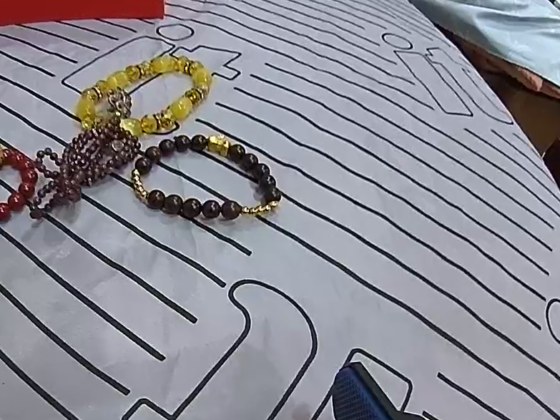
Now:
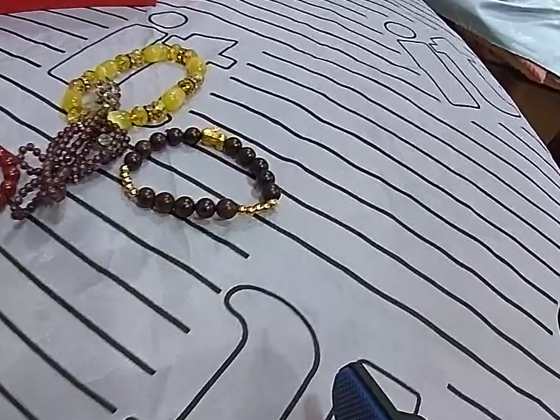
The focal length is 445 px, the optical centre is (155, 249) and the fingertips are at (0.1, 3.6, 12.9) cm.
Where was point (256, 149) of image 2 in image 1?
[258, 155]
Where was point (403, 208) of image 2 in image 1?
[398, 211]
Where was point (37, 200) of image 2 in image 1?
[54, 201]
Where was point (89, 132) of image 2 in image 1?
[103, 138]
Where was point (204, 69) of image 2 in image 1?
[210, 79]
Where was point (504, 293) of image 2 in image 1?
[494, 291]
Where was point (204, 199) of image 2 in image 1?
[209, 201]
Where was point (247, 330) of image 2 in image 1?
[250, 321]
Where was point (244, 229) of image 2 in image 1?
[247, 228]
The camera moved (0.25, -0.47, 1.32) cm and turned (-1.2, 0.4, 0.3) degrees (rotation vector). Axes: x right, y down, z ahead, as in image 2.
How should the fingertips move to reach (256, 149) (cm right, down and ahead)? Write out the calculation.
Match in image 1: (258, 155)
Lens distortion: small
Corrected for the turn = (258, 155) rotated by (1.2, -0.4, -0.3) degrees = (255, 145)
Disparity in y = 145 − 149 = -4 px, too small to triangulate
Depth by eye ≈ 19.5 cm
Right of the camera ≈ 4.6 cm
Down from the camera ≈ -4.5 cm
From the fingertips = (right, down, depth) − fingertips = (4.6, -4.5, 19.5) − (0.1, 3.6, 12.9) = (4.5, -8.1, 6.6) cm
Between the fingers? no
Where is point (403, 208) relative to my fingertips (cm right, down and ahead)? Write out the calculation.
Match in image 1: (398, 211)
Lens distortion: too large to triangulate
Depth by eye ≈ 17.5 cm
Right of the camera ≈ 11.0 cm
Down from the camera ≈ -1.8 cm
From the fingertips = (right, down, depth) − fingertips = (11.0, -1.8, 17.5) − (0.1, 3.6, 12.9) = (10.9, -5.4, 4.6) cm
Between the fingers? no
